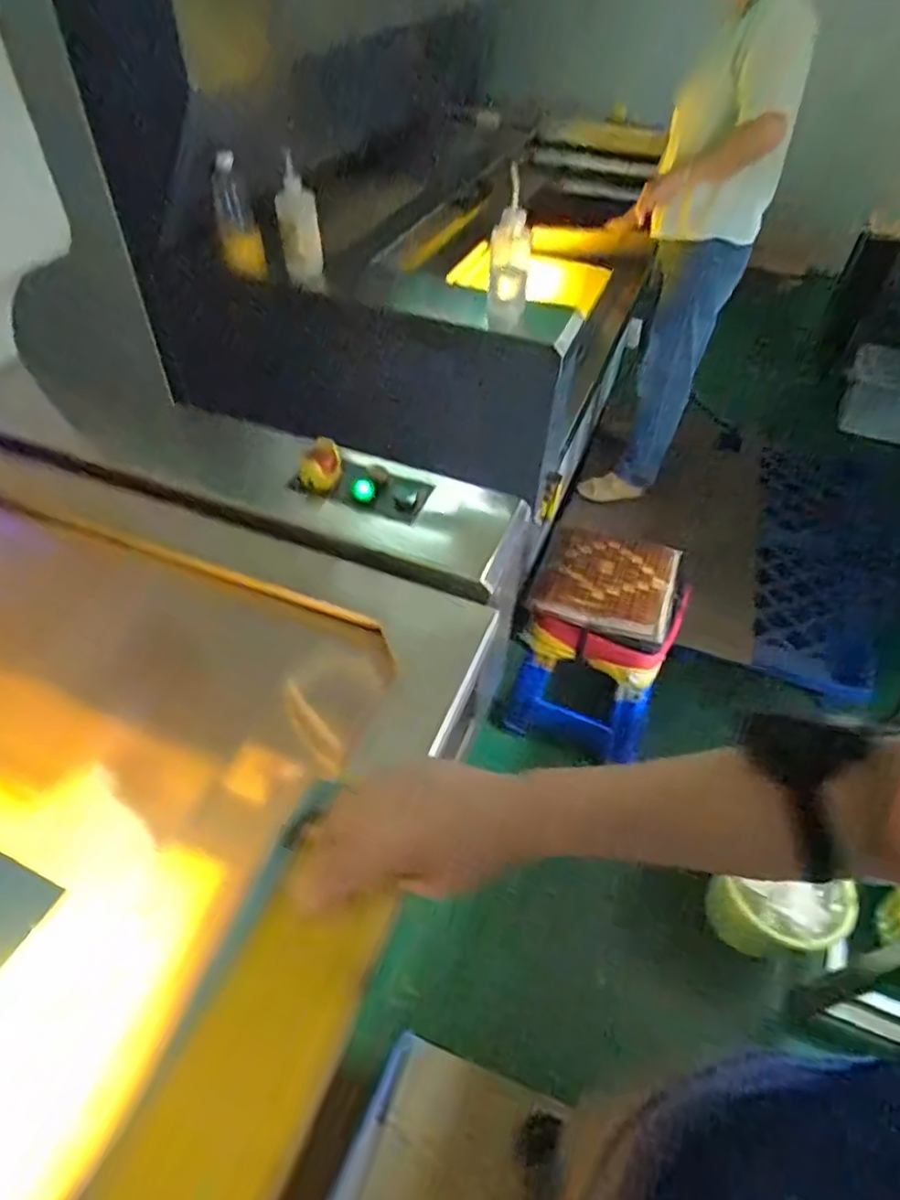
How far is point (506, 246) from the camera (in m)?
1.09
